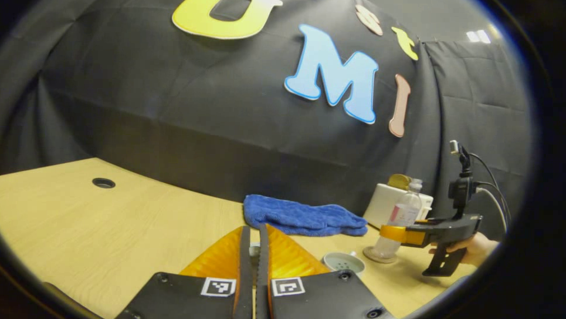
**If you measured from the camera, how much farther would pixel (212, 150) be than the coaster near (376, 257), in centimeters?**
Depth-wise, pixel (212, 150) exceeds the coaster near (376, 257) by 14.6cm.

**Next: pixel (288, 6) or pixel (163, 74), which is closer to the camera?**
Of pixel (288, 6) and pixel (163, 74), the shallower in depth is pixel (163, 74).

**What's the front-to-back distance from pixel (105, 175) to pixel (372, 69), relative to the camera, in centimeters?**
Pixel (372, 69) sits deeper in the scene than pixel (105, 175), by 33.4cm.

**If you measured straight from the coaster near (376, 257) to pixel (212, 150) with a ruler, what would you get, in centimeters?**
distance from the coaster near (376, 257) to pixel (212, 150) is roughly 51.8cm

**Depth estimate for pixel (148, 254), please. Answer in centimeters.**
Along the camera's viewing axis, pixel (148, 254) is 17.1cm out.

